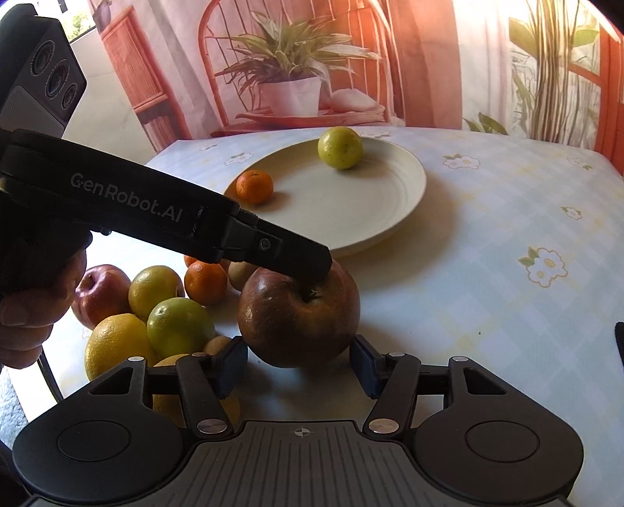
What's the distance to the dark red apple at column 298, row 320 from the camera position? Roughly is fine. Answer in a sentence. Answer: Its depth is about 5 inches.
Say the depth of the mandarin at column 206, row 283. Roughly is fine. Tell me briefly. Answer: Roughly 8 inches from the viewpoint.
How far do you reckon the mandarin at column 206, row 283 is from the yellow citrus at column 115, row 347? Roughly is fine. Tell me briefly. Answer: Straight line: 3 inches.
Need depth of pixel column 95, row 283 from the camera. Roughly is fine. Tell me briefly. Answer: Estimated at 8 inches.
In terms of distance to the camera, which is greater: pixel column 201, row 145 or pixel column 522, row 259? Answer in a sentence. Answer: Pixel column 201, row 145, it's more distant.
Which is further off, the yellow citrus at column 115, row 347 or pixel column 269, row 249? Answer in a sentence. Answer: My answer is the yellow citrus at column 115, row 347.
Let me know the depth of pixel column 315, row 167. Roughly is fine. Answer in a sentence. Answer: It's roughly 13 inches from the lens.
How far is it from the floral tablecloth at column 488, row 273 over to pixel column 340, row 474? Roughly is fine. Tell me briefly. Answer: Best guess: 7 inches.
